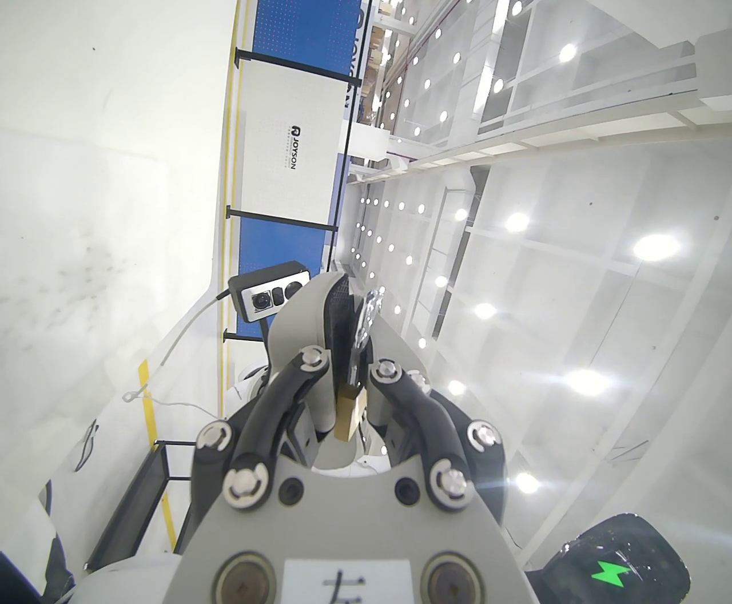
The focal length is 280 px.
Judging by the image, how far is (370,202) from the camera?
12245mm

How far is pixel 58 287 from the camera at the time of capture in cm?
20.2

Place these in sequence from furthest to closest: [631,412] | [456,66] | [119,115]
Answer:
1. [456,66]
2. [631,412]
3. [119,115]

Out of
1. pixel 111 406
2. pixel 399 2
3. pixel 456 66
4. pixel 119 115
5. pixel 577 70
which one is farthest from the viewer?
pixel 399 2

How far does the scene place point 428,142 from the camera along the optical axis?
9.616m

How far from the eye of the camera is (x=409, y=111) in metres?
10.492

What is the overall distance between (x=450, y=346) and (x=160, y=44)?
9298 mm

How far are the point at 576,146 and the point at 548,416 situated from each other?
239.91 inches

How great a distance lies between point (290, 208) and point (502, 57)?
8.821 meters

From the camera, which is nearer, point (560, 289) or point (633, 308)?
point (633, 308)

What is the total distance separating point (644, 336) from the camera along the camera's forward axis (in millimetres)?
4764

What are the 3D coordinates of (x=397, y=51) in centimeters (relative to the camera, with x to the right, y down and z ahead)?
(170.3, -1016.9, 1062.6)

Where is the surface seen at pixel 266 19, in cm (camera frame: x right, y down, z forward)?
(-76.7, -241.0, 217.0)

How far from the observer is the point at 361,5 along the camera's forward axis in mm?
2203

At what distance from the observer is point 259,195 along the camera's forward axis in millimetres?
2768

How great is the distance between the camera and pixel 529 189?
673.2 cm

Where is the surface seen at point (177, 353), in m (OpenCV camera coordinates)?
(-1.401, 0.408, 2.108)

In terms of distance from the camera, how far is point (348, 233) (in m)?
12.837

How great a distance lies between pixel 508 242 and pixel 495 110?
3.872m

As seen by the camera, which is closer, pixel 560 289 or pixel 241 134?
pixel 241 134

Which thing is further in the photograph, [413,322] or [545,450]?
[413,322]

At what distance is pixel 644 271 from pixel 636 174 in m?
1.872

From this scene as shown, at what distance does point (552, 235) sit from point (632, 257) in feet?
5.547
